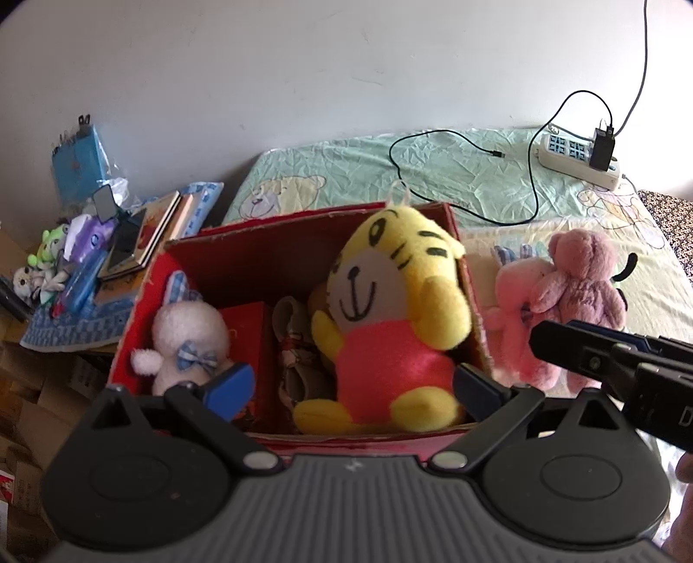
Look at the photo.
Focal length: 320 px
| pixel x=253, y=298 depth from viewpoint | 13.9 in |
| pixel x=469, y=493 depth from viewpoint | 1.9 in |
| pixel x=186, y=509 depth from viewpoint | 1.6 in |
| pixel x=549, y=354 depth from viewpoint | 4.7 in |
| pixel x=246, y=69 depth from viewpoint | 19.8 in |
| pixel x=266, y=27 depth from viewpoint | 17.2 in |
